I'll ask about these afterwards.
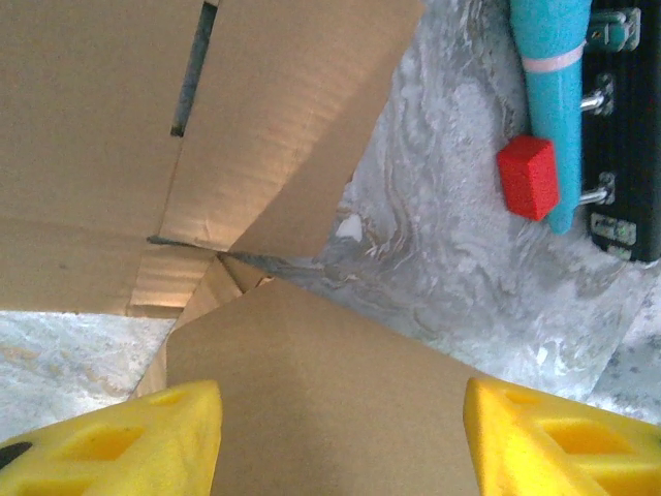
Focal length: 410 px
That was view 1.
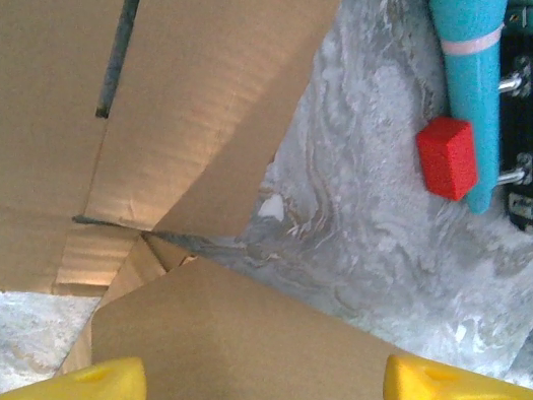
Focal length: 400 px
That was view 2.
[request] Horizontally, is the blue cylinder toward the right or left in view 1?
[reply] right
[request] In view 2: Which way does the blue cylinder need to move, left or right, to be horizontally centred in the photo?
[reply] left
